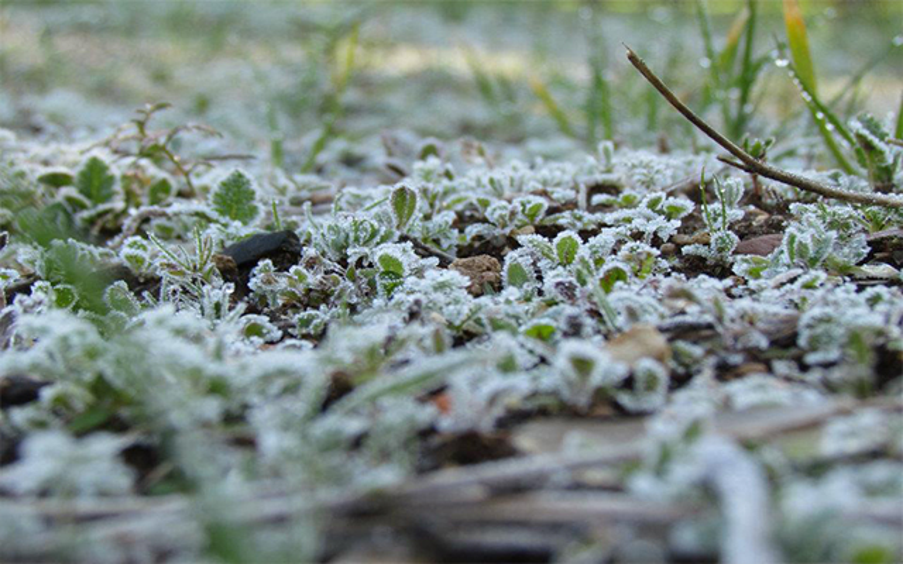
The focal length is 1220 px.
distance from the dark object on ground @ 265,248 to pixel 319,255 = 21 millimeters
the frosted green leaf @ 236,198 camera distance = 344 millimeters
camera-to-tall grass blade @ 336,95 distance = 545 millimeters
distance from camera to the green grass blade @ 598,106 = 514 millimeters
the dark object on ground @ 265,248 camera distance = 321 millimeters
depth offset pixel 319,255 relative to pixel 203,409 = 76 millimeters
